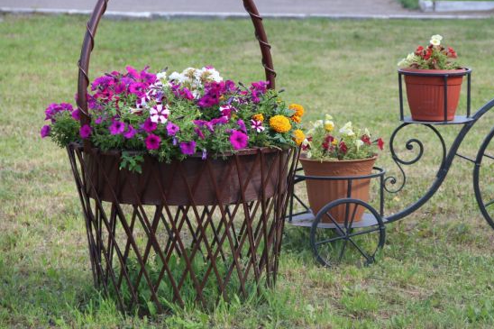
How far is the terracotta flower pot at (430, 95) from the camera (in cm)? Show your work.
Edges: (399, 72), (470, 72)
True size ≈ 32.3 cm
Size in pixels = 470 − 399 = 71 px
Focal length ≈ 1670 px
Depth = focal length × true size / size in pixels = 1670 × 32.3 / 71 = 759.7 cm
